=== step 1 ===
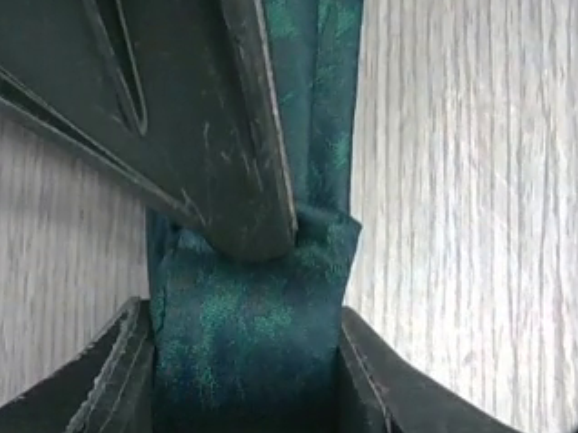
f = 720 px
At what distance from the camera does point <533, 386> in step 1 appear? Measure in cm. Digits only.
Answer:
15.5
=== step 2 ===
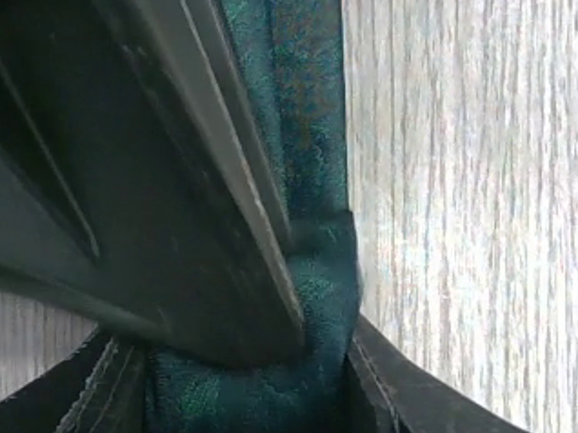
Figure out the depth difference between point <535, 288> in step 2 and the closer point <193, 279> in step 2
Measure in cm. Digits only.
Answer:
5.2
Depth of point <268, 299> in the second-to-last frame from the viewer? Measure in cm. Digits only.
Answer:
13.0
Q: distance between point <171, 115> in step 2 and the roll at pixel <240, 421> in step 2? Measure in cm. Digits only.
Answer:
6.0
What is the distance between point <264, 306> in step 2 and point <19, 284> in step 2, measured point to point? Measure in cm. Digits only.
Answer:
3.6
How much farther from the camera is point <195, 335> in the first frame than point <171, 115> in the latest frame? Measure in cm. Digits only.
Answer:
4.3
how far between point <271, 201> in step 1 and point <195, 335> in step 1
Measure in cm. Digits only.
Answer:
2.8
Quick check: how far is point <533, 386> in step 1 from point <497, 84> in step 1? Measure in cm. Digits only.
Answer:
6.8
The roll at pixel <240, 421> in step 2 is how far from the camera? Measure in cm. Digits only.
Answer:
12.1
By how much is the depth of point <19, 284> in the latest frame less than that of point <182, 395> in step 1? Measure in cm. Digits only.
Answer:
2.6
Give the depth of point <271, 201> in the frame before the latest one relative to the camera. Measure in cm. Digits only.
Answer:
12.7
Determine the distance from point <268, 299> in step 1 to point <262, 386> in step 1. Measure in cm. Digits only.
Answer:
1.6
